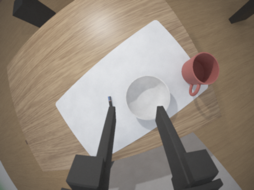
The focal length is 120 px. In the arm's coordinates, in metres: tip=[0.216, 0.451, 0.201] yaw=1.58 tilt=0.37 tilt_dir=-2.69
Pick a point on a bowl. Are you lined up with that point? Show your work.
Bowl: pixel (147, 96)
Spot straight below the gripper: (143, 96)
Gap right in the picture ≈ 0.010 m
Gap up in the picture ≈ -0.001 m
Picture right, in the arm's axes = (cos(yaw), sin(yaw)) = (cos(1.58), sin(1.58)) = (-0.009, 1.000)
Picture up, in the arm's axes = (-sin(yaw), cos(yaw)) = (-1.000, -0.009)
Move = gap right · picture right + gap up · picture up = 0.010 · (-0.009, 1.000) + (-0.001) · (-1.000, -0.009) = (0.001, 0.010) m
New position = tip + move = (0.216, 0.451) + (0.001, 0.010) = (0.217, 0.461) m
Distance to move = √(0.001² + 0.010²) = 0.010 m
Lined up (within 0.02 m)? 0.010 < 0.02, so yes
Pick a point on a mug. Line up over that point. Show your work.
Mug: pixel (201, 70)
Spot straight below the gripper: (143, 96)
Gap right in the picture ≈ 0.192 m
Gap up in the picture ≈ 0.085 m
Picture right, in the arm's axes = (cos(yaw), sin(yaw)) = (cos(1.58), sin(1.58)) = (-0.009, 1.000)
Picture up, in the arm's axes = (-sin(yaw), cos(yaw)) = (-1.000, -0.009)
Move = gap right · picture right + gap up · picture up = 0.192 · (-0.009, 1.000) + 0.085 · (-1.000, -0.009) = (-0.087, 0.191) m
New position = tip + move = (0.216, 0.451) + (-0.087, 0.191) = (0.129, 0.642) m
Distance to move = √((-0.087)² + 0.191²) = 0.210 m
Lined up before the move (within 0.02 m)? 0.210 ≥ 0.02, so no
